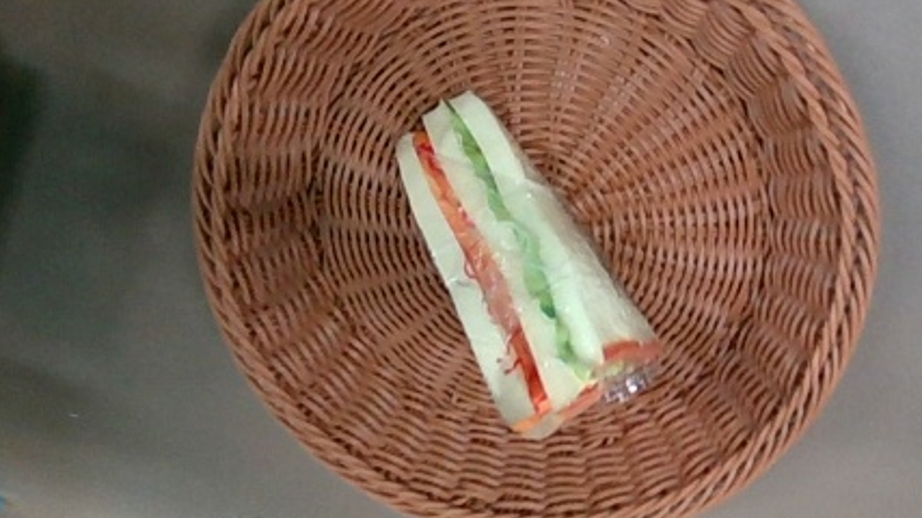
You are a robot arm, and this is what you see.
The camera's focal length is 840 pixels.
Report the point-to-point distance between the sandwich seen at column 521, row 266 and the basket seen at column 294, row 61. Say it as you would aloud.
Fourteen centimetres
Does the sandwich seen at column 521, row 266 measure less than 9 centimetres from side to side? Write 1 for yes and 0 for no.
1
